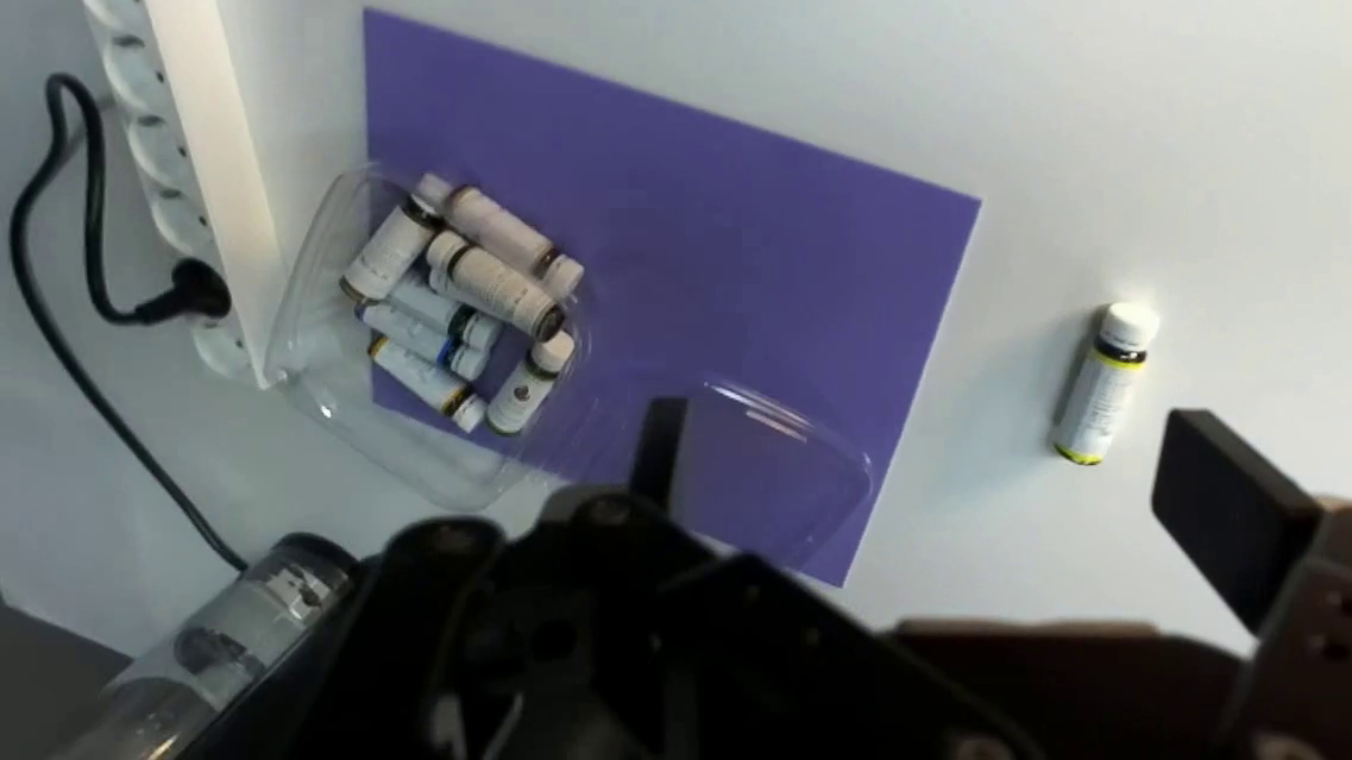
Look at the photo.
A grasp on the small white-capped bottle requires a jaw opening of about 2.6 cm.
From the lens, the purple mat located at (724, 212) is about 44.2 cm away.
